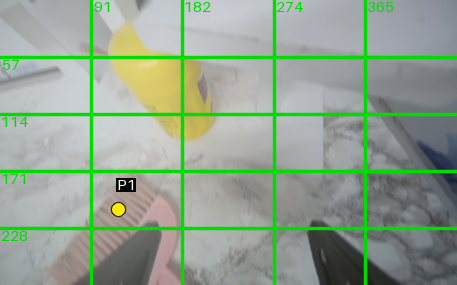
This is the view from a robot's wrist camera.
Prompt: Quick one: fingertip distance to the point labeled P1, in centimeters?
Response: 16.5 cm.

